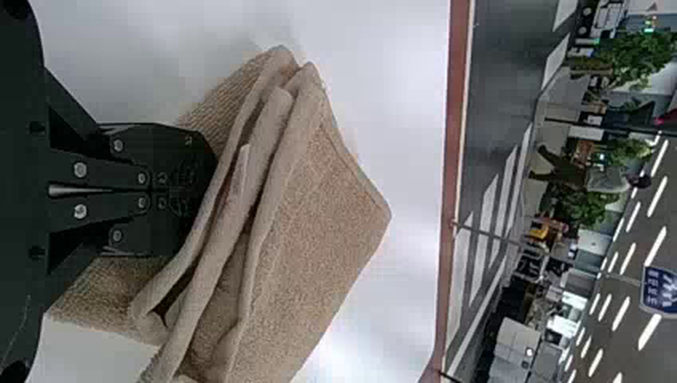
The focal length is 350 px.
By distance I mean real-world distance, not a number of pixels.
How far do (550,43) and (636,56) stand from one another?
3051mm

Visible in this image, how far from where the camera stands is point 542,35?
479.0 centimetres

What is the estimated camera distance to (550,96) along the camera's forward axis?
634.7cm

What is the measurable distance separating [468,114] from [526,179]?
165.91 inches

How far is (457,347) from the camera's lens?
18.137 ft

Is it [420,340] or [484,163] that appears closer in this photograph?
[420,340]

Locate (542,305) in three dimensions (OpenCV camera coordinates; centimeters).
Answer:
(534.5, 304.3, 901.3)

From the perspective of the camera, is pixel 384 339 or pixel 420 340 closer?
pixel 384 339

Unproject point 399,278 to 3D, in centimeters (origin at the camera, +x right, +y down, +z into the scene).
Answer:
(9.4, 13.5, 52.8)

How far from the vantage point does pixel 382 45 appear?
13.19 inches

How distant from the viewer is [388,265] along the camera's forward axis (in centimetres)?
48.3

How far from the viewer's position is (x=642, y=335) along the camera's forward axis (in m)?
6.444

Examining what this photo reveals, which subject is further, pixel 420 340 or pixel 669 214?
pixel 669 214

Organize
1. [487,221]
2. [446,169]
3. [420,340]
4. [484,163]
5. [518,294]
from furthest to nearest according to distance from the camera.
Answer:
1. [518,294]
2. [487,221]
3. [484,163]
4. [446,169]
5. [420,340]

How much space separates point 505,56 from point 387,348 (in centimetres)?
389.8

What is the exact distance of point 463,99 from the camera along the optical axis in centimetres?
300.8

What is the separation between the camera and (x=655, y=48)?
22.639ft

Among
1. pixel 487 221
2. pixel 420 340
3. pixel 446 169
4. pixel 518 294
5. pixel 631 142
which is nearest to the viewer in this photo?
pixel 420 340

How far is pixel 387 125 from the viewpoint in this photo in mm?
380

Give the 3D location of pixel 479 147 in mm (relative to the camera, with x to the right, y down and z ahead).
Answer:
(1534, -462, 3752)

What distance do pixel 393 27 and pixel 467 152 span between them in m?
3.315

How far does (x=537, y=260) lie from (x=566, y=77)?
422.4cm

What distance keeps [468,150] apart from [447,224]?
762mm
